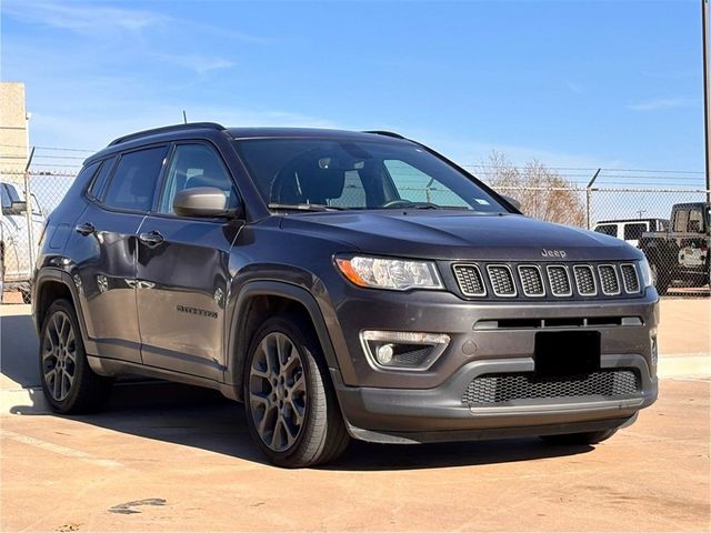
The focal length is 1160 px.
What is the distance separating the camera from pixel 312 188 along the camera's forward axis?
21.9ft

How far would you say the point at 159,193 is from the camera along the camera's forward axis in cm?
742

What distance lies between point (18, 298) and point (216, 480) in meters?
14.0

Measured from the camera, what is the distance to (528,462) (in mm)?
6215

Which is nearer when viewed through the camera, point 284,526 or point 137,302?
point 284,526

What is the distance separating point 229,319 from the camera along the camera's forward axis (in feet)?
20.9

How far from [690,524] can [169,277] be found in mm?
3427

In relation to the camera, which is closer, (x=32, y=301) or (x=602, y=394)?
(x=602, y=394)

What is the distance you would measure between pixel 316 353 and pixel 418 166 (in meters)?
2.09

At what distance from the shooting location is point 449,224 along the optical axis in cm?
603

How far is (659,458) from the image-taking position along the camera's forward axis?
20.9ft

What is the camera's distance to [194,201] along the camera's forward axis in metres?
6.40

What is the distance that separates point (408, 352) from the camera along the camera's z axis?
5.52 m

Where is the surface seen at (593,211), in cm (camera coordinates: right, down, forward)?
(395, -91, 1917)

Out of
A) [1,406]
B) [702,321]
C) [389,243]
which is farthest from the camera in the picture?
[702,321]

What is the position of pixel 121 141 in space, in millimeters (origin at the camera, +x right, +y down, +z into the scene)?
(-1691, -904, 8375)

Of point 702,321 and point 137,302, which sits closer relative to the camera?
point 137,302

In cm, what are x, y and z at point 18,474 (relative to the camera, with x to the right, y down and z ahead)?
(-173, 107, 594)

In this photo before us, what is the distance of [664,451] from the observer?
6.60 metres

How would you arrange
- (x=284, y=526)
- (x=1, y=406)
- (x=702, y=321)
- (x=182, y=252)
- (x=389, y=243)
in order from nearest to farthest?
(x=284, y=526)
(x=389, y=243)
(x=182, y=252)
(x=1, y=406)
(x=702, y=321)

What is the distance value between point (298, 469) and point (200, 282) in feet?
4.30

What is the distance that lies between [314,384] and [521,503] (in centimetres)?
120

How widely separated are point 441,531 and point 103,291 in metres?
3.74
